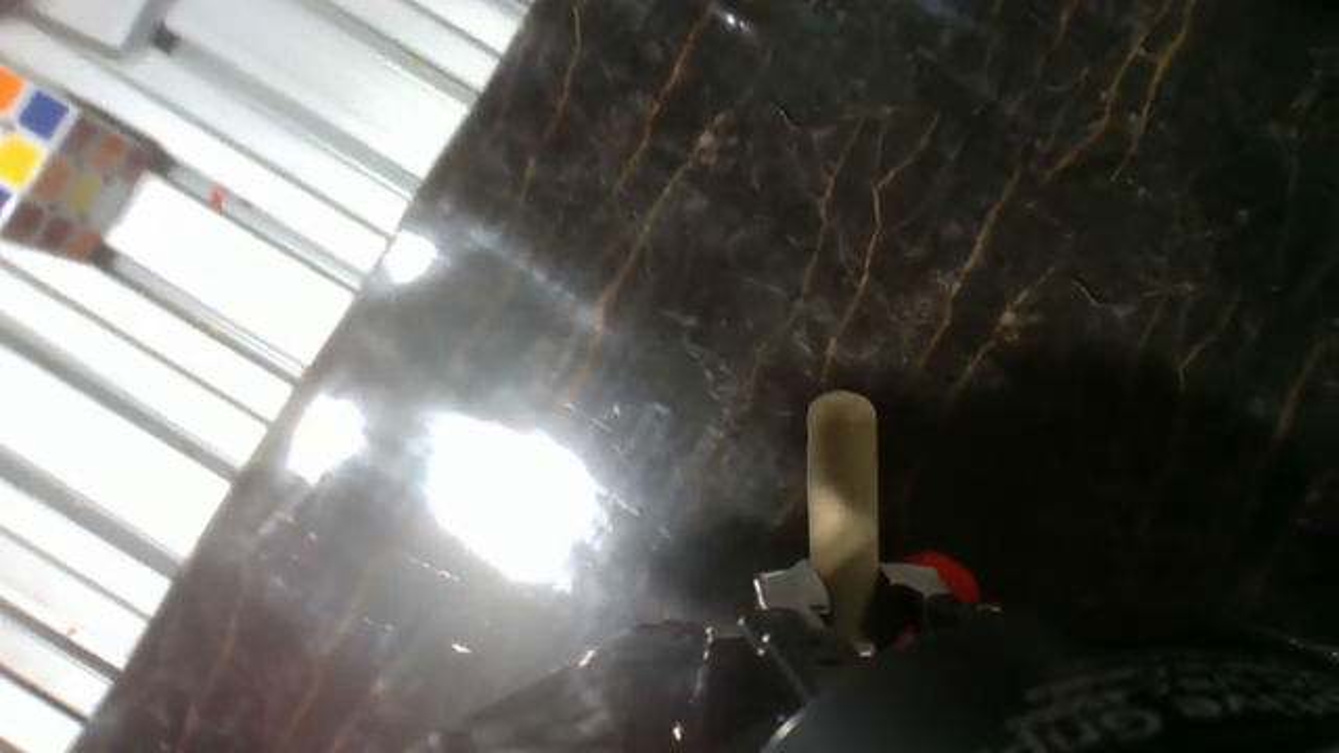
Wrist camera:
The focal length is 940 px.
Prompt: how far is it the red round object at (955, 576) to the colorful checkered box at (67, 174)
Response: approx. 37.2 cm

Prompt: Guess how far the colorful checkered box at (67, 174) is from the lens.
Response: approx. 35.7 cm

